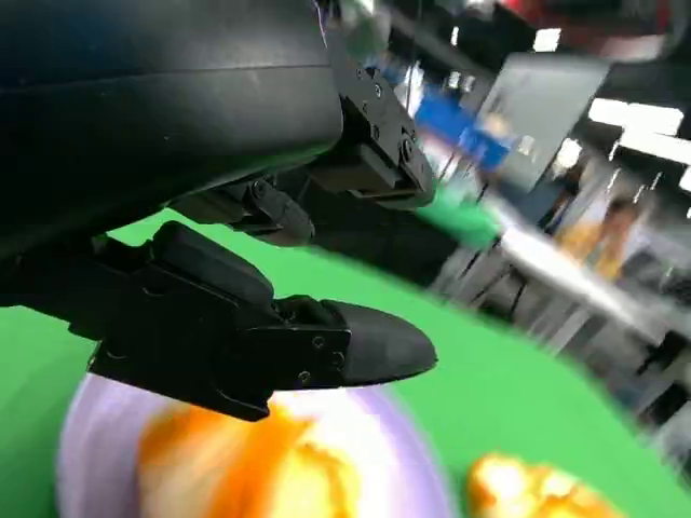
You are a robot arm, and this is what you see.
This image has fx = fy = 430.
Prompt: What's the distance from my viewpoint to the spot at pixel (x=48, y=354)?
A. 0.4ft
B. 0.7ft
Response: B

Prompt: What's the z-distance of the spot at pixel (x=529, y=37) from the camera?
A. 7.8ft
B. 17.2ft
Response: B

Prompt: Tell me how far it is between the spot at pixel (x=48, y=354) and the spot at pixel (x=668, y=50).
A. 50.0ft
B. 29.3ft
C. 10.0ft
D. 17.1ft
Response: D

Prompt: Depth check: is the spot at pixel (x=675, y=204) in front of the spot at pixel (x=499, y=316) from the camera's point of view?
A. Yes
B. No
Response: B

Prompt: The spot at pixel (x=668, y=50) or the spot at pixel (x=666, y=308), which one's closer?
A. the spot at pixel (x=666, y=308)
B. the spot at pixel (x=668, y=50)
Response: A

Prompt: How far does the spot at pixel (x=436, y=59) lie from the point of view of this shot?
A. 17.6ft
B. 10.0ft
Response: A

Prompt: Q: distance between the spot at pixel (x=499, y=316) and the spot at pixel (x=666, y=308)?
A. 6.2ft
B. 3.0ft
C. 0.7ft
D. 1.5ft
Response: B

